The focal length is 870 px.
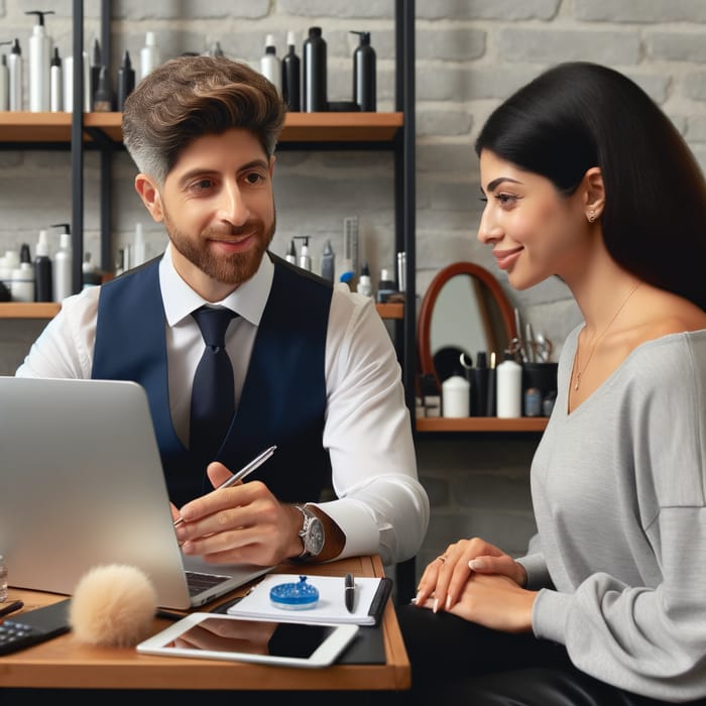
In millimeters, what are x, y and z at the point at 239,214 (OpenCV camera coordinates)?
(-190, -232, 1459)

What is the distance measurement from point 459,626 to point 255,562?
1.02ft

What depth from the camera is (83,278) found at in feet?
7.46

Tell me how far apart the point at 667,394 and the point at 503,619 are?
0.36 m

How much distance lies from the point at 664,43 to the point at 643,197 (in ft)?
5.52

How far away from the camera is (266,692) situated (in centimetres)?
94

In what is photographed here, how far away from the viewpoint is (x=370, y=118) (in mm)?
2242

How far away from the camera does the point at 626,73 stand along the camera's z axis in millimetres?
2564

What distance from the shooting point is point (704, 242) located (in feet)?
3.69

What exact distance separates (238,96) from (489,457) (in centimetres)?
149

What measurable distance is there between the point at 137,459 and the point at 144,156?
83cm

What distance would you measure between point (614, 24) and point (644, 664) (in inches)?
84.0

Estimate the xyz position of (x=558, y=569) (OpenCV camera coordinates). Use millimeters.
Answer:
(280, 295, 1189)

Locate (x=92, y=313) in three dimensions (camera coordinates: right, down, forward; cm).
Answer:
(-48, -7, 160)

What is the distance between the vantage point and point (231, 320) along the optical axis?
1570 millimetres

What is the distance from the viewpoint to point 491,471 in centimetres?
260

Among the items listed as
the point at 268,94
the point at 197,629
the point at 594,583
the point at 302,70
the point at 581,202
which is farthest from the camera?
the point at 302,70

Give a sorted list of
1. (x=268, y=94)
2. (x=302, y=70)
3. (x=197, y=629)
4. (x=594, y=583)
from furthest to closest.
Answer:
(x=302, y=70) > (x=268, y=94) > (x=594, y=583) > (x=197, y=629)

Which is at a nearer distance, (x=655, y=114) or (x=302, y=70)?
(x=655, y=114)

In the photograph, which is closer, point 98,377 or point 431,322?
point 98,377

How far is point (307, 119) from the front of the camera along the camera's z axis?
7.38 feet

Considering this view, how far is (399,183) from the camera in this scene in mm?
2477
